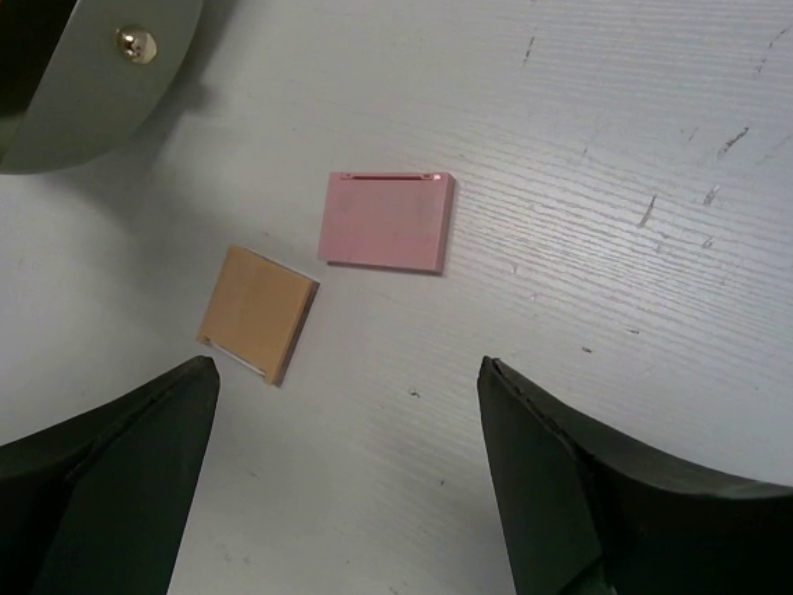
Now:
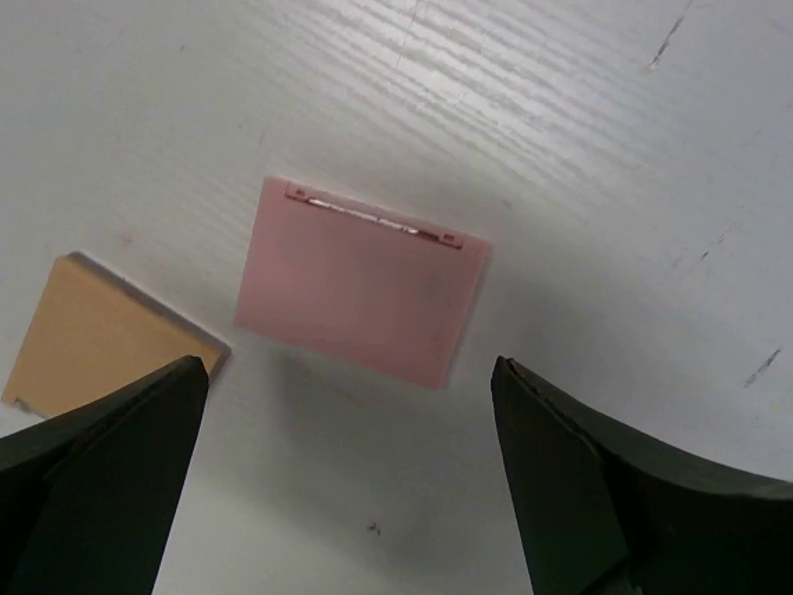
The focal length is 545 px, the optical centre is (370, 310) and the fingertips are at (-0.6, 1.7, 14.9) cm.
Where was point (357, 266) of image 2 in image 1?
[380, 206]
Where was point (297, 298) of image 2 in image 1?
[349, 235]
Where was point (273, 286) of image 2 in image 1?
[337, 233]
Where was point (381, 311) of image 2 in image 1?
[396, 229]
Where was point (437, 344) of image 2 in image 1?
[429, 243]
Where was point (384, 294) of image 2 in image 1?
[396, 218]
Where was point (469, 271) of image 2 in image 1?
[440, 192]
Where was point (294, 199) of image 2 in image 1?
[345, 179]
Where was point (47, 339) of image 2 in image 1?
[222, 295]
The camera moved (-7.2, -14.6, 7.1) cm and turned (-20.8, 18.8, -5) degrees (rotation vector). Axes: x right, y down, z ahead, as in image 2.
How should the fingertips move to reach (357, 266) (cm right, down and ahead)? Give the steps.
Same point in image 1: (380, 206)
Lens distortion: small
Corrected for the turn = (380, 206) rotated by (20.8, -18.8, 5) degrees = (202, -46)
Parallax in y = -46 - 266 = -312 px
Pixels from centre = -46 - 310 = -356 px
Depth = (focal length · move down - pixels from centre · move ahead) / parallax = (545 · (-14.6) - (-356) · 7.1) / (-312) = (-7957 - (-2527.6)) / (-312) = -5429.4 / (-312) = 17.4 cm
Right of the camera = (x - centre x) · depth / focal length = (357 - 370) · 17.4 / 545 = -0.4 cm
Down from the camera = (y - centre y) · depth / focal length = (266 - 310) · 17.4 / 545 = -1.4 cm
From the fingertips = (right, down, depth) - fingertips = (-0.4, -1.4, 17.4) - (-0.6, 1.7, 14.9) = (0.2, -3.1, 2.5) cm
Between the fingers? no
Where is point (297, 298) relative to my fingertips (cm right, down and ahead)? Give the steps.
Same point in image 1: (349, 235)
Lens distortion: small
Corrected for the turn = (349, 235) rotated by (20.8, -18.8, 5) degrees = (161, -15)
Parallax in y = -15 - 298 = -313 px
Pixels from centre = -15 - 310 = -325 px
Depth = (focal length · move down - pixels from centre · move ahead) / parallax = (545 · (-14.6) - (-325) · 7.1) / (-313) = (-7957 - (-2307.5)) / (-313) = -5649.5 / (-313) = 18.0 cm
Right of the camera = (x - centre x) · depth / focal length = (297 - 370) · 18.0 / 545 = -2.4 cm
Down from the camera = (y - centre y) · depth / focal length = (298 - 310) · 18.0 / 545 = -0.4 cm
From the fingertips = (right, down, depth) - fingertips = (-2.4, -0.4, 18.0) - (-0.6, 1.7, 14.9) = (-1.8, -2.1, 3.1) cm
Between the fingers? no
